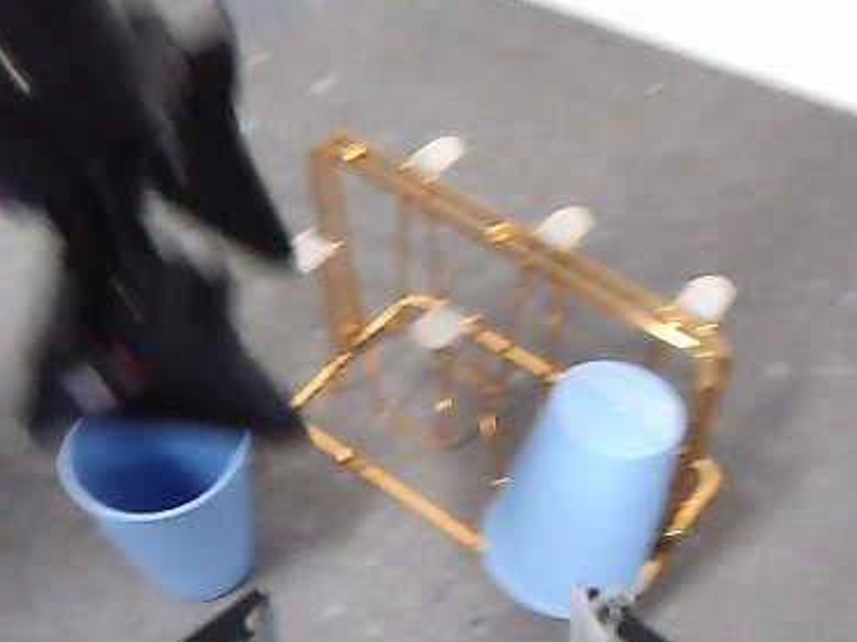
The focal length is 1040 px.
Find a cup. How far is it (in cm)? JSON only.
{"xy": [167, 485], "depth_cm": 54.7}
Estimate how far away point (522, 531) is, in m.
0.480
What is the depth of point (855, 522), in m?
0.578
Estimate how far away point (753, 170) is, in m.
0.751
